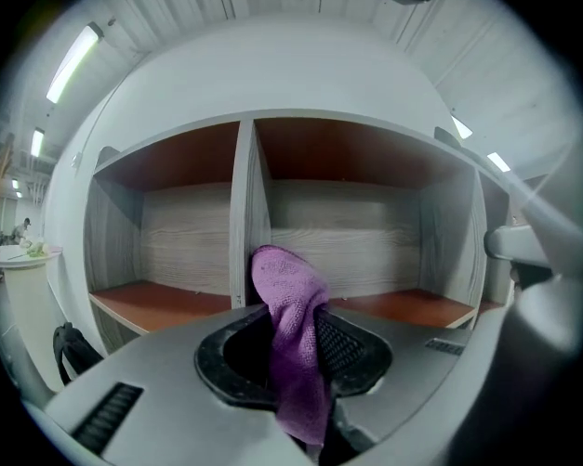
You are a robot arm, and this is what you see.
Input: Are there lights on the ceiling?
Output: Yes, there are several bright lights on the ceiling.
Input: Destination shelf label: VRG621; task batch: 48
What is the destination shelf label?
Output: The destination shelf label is VRG621.
Input: How far off is the point @ (292, 320) from whoever took this picture? Measure in meters. Leave out the unit.
Output: 0.076
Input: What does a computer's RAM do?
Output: RAM temporarily holds the data and programs a computer is currently using.
Input: Which is the closer of the two, the spot at pixel (271, 164) or the spot at pixel (242, 228)?
Output: spot at pixel (242, 228)
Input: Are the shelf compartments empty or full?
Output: Empty
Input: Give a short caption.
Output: A robot gripper holds a purple cloth in front of a wooden shelf unit.
